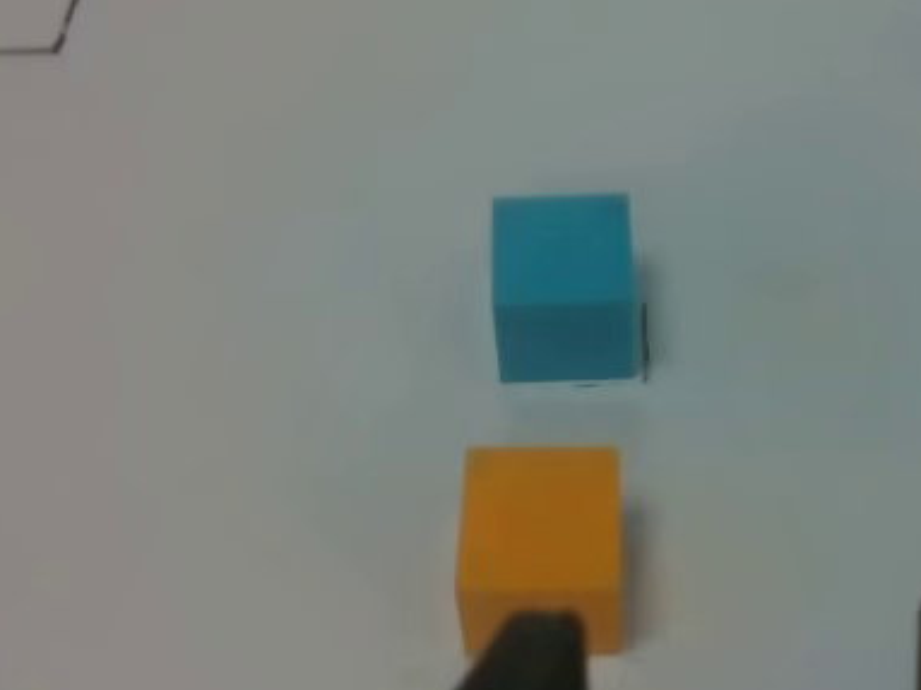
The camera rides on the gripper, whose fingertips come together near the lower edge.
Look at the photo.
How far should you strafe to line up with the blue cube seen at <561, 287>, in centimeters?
Close to 3.7cm to the left.
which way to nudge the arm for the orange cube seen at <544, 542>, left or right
That's left.
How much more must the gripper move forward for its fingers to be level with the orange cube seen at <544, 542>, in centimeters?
Still 20.7cm.
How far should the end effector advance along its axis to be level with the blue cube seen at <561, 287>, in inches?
Something like 10.9in.
